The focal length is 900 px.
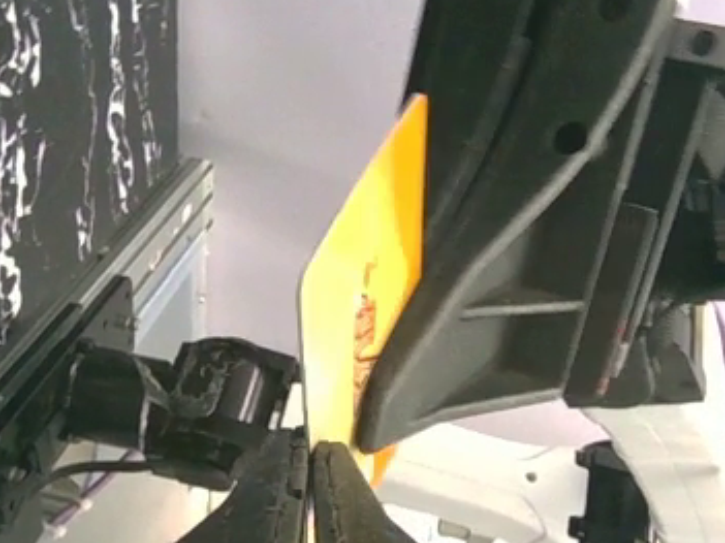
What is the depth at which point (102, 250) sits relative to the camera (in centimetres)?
60.5

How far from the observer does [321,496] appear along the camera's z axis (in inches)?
4.30

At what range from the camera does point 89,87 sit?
0.545 metres

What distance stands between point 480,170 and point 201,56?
0.601 metres

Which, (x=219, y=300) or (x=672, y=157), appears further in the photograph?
(x=219, y=300)

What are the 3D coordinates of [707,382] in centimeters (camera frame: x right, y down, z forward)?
(14.0, 4.6, 36.8)

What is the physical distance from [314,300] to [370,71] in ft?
2.045

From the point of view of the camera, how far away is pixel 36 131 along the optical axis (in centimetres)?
48.4

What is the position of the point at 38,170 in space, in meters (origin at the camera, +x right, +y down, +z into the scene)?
(-0.181, -0.056, 0.495)

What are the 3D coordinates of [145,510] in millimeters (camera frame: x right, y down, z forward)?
(-197, 217, 787)

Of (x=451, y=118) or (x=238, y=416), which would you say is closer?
(x=451, y=118)

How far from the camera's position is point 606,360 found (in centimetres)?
22.5

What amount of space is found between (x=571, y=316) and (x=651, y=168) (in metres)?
0.044

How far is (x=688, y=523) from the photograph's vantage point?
469mm

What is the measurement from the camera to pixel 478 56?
0.688ft

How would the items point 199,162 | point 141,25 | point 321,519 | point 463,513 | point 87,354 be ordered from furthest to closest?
point 199,162
point 141,25
point 87,354
point 463,513
point 321,519

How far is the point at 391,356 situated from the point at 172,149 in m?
0.584

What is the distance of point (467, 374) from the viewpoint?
20.3 centimetres

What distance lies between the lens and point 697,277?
305mm

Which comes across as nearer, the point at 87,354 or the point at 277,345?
the point at 87,354

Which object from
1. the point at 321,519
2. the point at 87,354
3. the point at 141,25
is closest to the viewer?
the point at 321,519

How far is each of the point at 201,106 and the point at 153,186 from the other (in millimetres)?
119

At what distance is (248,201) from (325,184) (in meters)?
0.074
